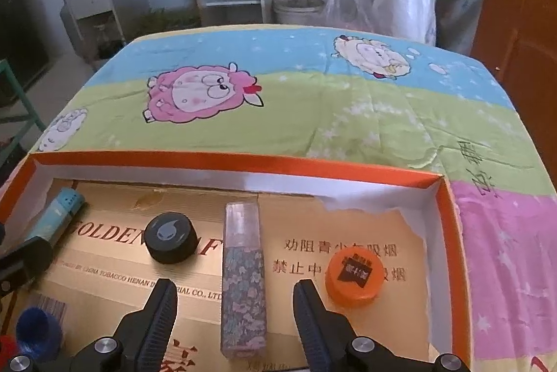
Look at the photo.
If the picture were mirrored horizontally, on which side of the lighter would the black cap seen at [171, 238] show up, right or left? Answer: left
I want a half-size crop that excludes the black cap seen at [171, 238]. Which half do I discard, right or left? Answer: left
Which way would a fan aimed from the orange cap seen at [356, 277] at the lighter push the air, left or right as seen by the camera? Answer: left
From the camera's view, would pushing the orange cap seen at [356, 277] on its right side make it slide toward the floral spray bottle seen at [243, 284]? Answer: yes
